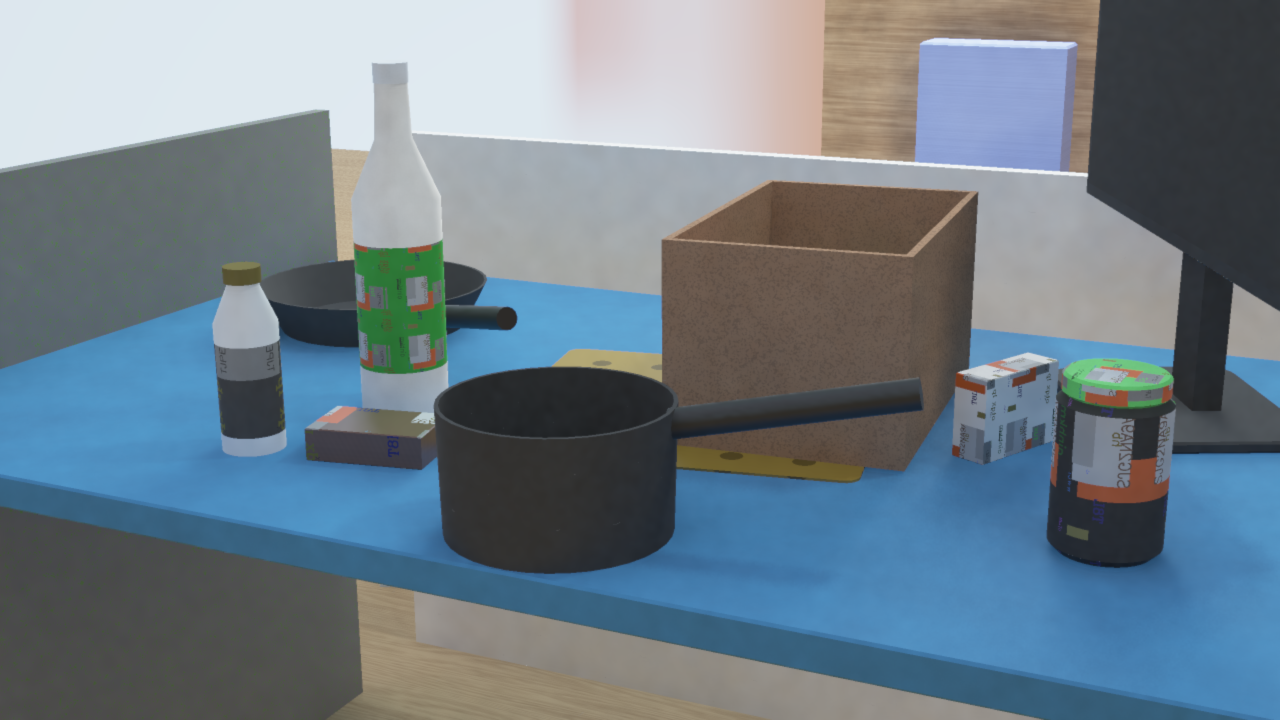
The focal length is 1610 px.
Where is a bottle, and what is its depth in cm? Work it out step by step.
Pixel: (248, 365)
Edges: (240, 262), (255, 455)
Size in the image = sqrt((255 - 240)**2 + (455 - 262)**2) = 194 px
True size ~ 15.7 cm
Distance = focal length * true size / size in the image = 1610 * 15.7 / 194 = 130.3 cm
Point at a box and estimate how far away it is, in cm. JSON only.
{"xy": [373, 438], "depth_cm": 126.6}
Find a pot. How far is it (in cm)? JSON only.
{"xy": [594, 476], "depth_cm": 105.2}
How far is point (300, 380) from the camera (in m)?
1.504
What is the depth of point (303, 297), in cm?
175.2
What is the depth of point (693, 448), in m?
1.304
